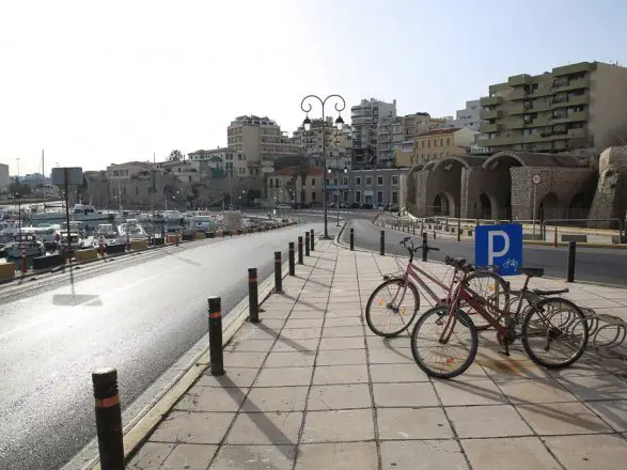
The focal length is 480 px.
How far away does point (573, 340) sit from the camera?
5565 millimetres

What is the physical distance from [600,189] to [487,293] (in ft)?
105

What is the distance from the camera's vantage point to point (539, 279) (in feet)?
38.6

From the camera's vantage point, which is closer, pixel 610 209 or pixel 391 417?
pixel 391 417

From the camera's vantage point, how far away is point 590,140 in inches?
2591

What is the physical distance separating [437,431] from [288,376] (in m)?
2.05

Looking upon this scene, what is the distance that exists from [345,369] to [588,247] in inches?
720

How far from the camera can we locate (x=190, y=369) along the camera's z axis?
613cm

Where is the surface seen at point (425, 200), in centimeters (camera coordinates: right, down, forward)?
(1255, -387, 5317)

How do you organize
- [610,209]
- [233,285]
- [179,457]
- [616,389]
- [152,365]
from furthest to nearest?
[610,209]
[233,285]
[152,365]
[616,389]
[179,457]

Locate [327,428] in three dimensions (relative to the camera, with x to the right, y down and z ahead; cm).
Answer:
(13, 177, 434)

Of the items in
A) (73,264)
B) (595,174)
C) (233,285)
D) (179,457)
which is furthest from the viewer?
(595,174)

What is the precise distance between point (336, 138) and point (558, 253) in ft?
63.0

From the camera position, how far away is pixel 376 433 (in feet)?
13.9

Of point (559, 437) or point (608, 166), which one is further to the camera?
point (608, 166)

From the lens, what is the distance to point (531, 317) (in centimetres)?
562

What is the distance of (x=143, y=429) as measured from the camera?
4.44m

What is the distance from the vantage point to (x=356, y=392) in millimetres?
5133

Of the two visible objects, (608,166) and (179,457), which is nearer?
(179,457)

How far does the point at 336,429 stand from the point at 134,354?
13.5ft

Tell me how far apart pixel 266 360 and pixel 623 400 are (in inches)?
159

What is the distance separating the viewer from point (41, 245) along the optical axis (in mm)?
38778

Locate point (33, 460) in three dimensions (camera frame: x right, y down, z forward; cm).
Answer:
(-247, 200, 422)
